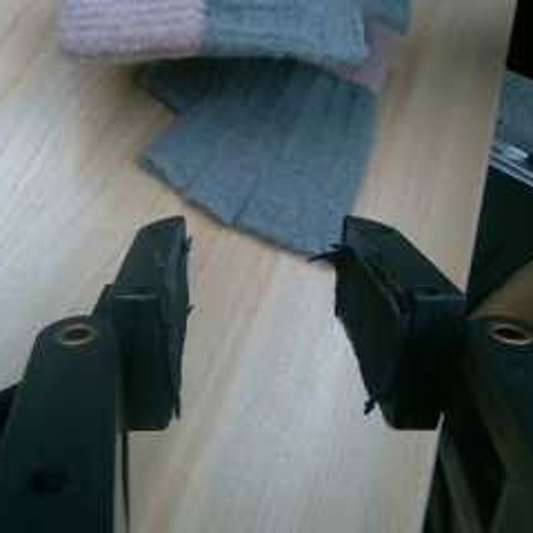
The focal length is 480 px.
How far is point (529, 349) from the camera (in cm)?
6.9
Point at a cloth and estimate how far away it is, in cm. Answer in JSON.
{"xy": [260, 149], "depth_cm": 21.6}
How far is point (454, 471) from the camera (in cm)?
7.3
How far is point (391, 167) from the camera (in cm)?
23.8
